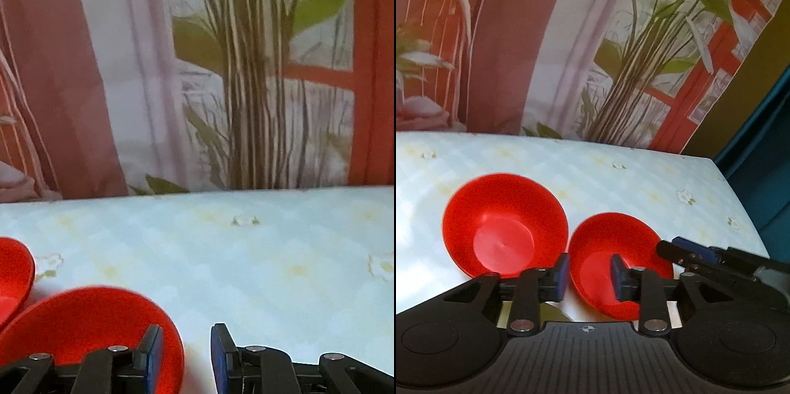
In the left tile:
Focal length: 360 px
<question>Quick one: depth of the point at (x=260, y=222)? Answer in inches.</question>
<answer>around 13.1 in</answer>
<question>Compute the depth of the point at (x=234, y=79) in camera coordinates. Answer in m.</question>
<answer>around 0.378 m</answer>
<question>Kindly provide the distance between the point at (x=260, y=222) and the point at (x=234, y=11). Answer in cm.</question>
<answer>around 21.7 cm</answer>
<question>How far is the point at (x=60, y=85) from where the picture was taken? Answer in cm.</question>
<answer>around 41.5 cm</answer>
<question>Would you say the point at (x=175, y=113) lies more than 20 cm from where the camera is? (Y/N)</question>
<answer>Y</answer>
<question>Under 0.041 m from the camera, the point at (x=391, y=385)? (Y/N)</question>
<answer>N</answer>
